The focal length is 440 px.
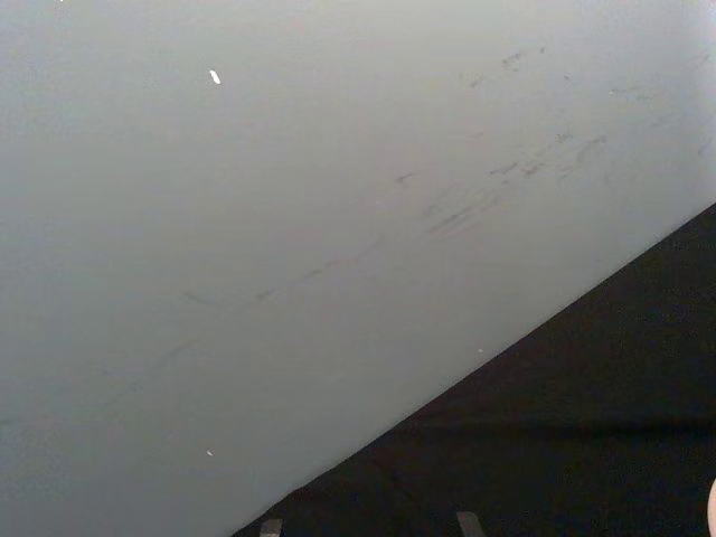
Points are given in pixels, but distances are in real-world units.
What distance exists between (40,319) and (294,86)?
0.258m

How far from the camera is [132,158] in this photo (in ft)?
1.050

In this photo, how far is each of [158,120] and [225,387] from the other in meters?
0.220

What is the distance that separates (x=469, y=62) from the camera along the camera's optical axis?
0.396 meters

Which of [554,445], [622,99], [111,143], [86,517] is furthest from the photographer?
[622,99]

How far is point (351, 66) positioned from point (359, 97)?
25 mm

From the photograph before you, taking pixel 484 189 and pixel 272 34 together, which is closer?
pixel 272 34

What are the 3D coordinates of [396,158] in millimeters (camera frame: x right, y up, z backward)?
(32, 91, -389)

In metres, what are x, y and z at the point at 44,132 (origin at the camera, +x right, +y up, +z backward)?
(-0.216, 0.089, -0.299)

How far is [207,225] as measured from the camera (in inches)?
13.63

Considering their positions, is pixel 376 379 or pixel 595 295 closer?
pixel 595 295

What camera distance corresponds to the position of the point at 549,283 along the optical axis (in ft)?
1.505

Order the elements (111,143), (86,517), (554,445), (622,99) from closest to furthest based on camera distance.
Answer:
(554,445)
(111,143)
(86,517)
(622,99)

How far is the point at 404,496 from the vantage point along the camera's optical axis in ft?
0.908

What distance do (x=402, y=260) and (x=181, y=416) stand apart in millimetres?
233

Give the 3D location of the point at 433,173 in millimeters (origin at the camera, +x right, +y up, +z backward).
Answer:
(67, 80, -404)

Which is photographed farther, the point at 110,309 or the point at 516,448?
the point at 110,309

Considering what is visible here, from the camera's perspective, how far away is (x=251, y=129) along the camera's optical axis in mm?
344

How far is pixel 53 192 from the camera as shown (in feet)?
1.008

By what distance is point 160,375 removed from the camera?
1.162ft

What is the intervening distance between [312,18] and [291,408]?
1.080 feet

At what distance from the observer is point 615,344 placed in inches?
12.05

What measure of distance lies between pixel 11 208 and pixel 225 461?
10.16 inches
